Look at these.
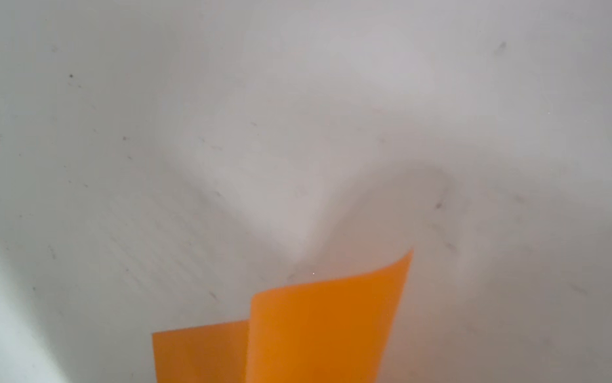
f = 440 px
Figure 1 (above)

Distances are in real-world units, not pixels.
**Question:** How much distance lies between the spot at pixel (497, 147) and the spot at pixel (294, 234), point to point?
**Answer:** Roughly 4 centimeters

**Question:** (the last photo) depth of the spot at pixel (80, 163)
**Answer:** Roughly 14 centimeters

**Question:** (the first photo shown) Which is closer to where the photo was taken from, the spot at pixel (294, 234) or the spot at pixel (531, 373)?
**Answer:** The spot at pixel (531, 373)

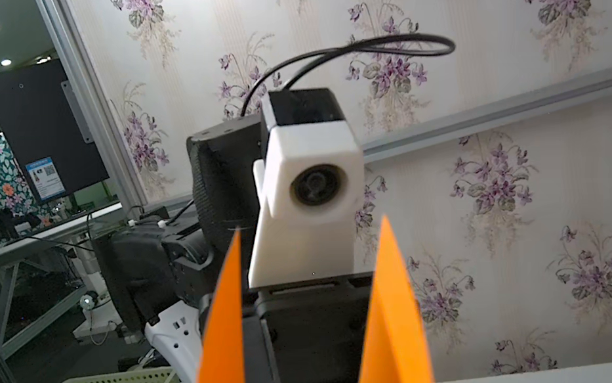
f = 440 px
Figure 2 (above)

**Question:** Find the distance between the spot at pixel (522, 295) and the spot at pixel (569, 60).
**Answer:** Roughly 34 centimeters

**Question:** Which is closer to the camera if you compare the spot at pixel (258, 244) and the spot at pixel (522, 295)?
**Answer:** The spot at pixel (258, 244)

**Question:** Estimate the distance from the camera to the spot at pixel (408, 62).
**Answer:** Roughly 66 centimeters

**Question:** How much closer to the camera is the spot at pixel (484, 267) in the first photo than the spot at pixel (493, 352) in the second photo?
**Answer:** 68 centimeters

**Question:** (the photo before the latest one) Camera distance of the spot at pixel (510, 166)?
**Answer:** Roughly 8 centimeters

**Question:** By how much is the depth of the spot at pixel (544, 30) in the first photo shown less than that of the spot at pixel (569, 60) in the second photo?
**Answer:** 55 centimeters

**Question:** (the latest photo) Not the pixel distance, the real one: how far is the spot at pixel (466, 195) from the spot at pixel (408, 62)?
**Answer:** Roughly 21 centimeters

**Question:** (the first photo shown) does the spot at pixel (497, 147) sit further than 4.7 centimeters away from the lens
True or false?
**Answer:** True

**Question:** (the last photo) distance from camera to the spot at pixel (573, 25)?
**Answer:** Roughly 62 centimeters

